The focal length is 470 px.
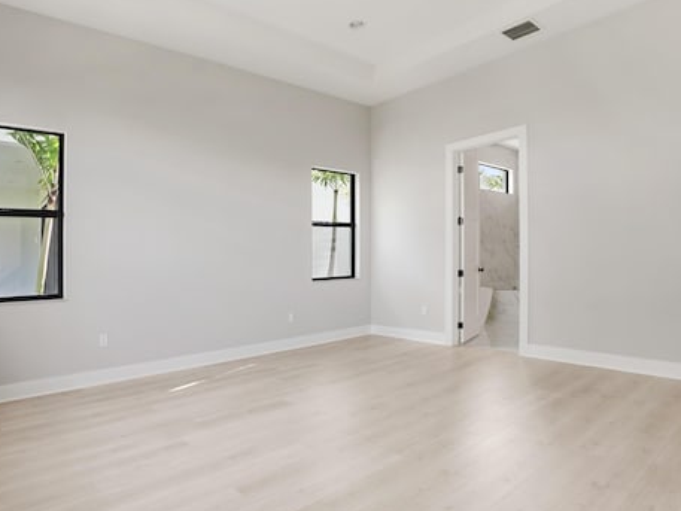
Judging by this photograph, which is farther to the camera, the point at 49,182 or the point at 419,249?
the point at 419,249

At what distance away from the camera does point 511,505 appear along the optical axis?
2.10 m

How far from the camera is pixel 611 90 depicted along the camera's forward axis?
15.1 feet

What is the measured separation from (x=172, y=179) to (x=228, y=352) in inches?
74.2

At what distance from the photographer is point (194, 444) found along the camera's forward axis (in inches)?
108

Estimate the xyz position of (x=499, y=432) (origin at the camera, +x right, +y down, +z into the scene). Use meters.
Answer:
(0.98, 1.10, 2.99)

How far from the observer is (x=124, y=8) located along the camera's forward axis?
3759mm

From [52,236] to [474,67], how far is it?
15.5 feet

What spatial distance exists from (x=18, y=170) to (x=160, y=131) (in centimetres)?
126

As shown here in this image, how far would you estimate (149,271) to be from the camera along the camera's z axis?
435 cm

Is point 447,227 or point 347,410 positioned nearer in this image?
point 347,410

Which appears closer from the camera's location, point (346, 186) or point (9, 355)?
point (9, 355)

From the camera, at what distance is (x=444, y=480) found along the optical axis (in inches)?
91.8

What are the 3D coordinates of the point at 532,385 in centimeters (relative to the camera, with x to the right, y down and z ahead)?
(161, 109, 406)

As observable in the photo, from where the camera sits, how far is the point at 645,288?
14.5 ft

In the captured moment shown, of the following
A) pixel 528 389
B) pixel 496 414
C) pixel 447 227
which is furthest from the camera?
pixel 447 227

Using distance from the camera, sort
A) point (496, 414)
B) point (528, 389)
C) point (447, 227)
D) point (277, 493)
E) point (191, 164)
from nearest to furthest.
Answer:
1. point (277, 493)
2. point (496, 414)
3. point (528, 389)
4. point (191, 164)
5. point (447, 227)

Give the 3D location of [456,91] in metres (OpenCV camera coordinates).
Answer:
(1.38, -1.96, 5.76)

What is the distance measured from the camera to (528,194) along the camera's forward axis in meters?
5.14

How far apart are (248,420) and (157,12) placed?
11.1 feet

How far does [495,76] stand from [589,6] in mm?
1178

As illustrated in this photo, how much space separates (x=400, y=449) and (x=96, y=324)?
9.35 ft

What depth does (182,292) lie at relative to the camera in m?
4.59
